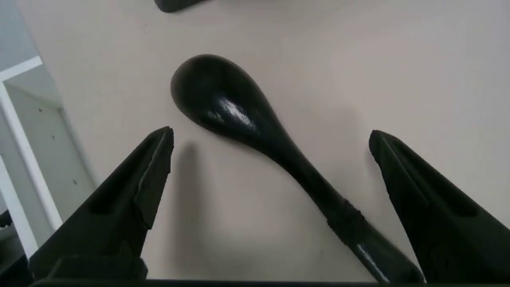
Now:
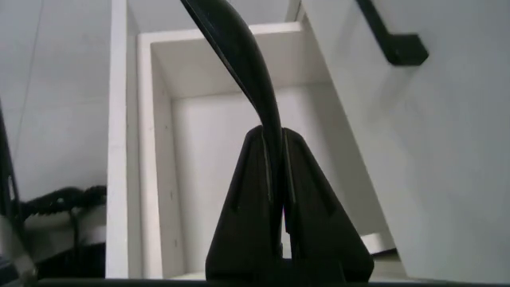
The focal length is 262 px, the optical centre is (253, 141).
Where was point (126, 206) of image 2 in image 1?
[21, 206]
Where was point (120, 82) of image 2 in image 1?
out of view
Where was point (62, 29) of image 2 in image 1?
out of view
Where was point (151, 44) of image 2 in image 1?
[1, 81]
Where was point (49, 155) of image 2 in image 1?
out of view
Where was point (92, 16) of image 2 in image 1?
out of view
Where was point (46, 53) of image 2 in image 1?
out of view
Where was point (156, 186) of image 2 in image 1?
[46, 185]
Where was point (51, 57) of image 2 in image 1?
out of view
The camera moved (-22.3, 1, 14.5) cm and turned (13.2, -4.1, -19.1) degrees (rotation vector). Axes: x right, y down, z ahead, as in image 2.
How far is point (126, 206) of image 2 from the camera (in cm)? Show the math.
In image 1: (21, 206)
Lens distortion: small
Without the rotation = (21, 206) rotated by (-13.2, 4.1, 19.1) degrees = (24, 189)
Shift in x = 24 − 126 = -102 px
Pixels from centre = 24 − 253 = -229 px
Depth = (focal length × move right − pixels from centre × move ahead) ÷ shift = (262 × (-22.3) − (-229) × 14.5) ÷ (-102) = (-5842.6 − (-3320.5)) ÷ (-102) = -2522.1 ÷ (-102) = 24.7 cm
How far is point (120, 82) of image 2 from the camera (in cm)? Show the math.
In image 1: out of view, so can't triangulate
Estimated depth ≈ 30.3 cm
